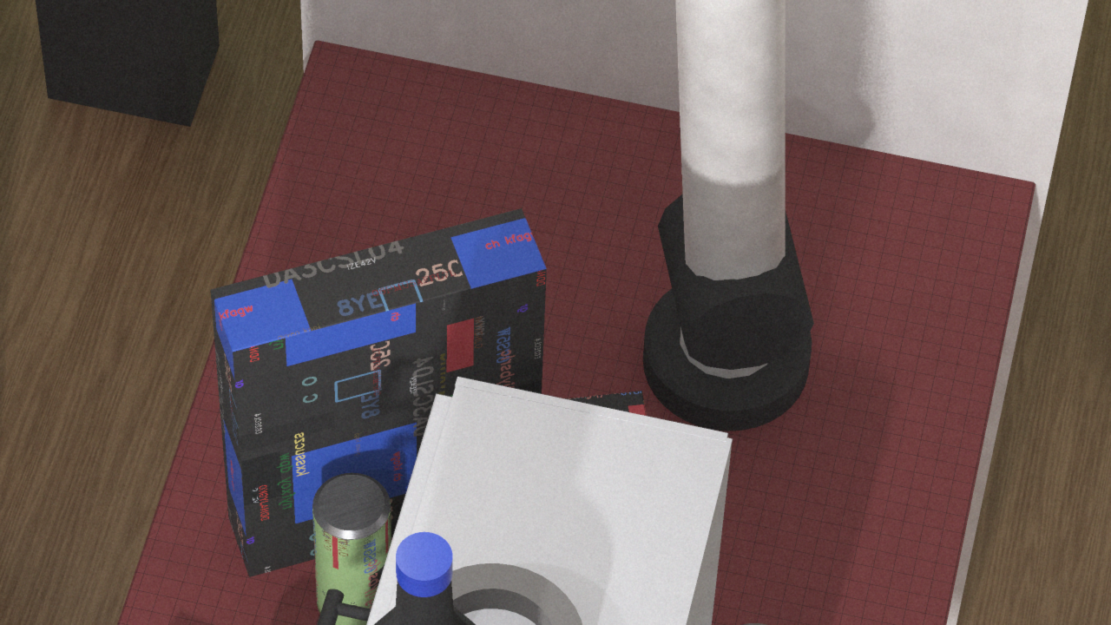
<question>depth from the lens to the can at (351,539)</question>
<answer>273 cm</answer>
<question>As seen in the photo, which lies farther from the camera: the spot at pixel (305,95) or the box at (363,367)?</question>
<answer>the spot at pixel (305,95)</answer>
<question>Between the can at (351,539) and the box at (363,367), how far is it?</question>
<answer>12 cm</answer>
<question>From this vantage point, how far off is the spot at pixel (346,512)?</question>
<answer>274 cm</answer>
